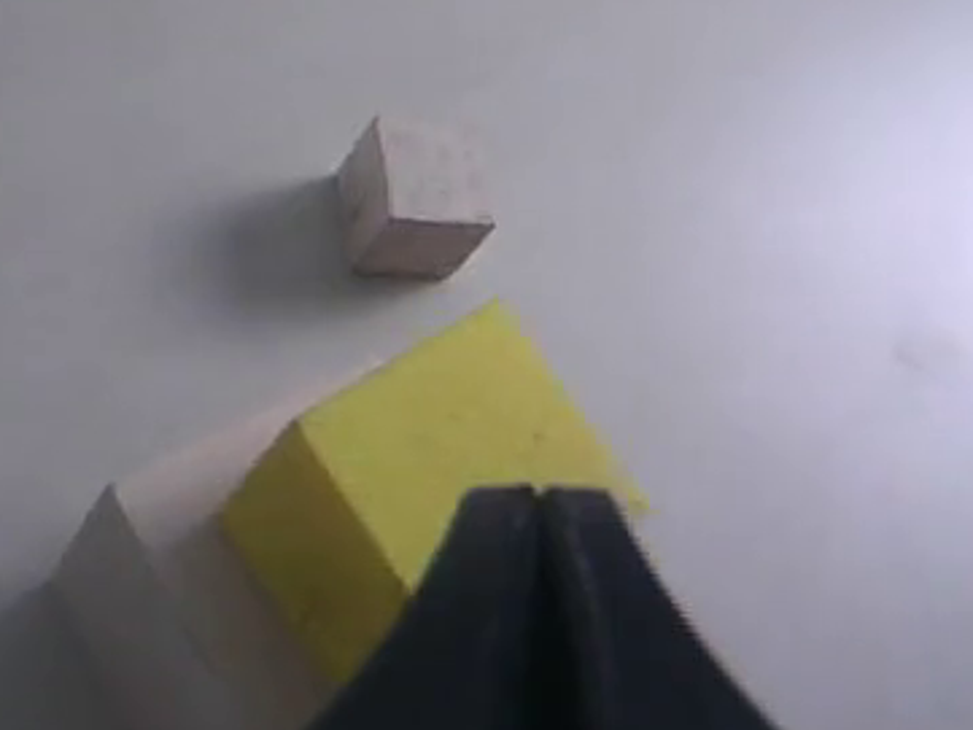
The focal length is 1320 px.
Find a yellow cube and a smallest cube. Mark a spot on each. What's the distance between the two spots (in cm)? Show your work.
Yellow cube: at (421, 470), depth ≈ 27.2 cm
Smallest cube: at (413, 200), depth ≈ 42.5 cm
Gap in the image plane ≈ 6.1 cm
Depth gap = 42.5 - 27.2 = 15.3 cm
Distance = √(gap in the image plane² + depth gap²) = √(6.1² + 15.3²) = 16.5 cm
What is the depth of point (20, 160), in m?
0.411
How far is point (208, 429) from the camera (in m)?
0.399
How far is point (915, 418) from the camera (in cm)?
53.5
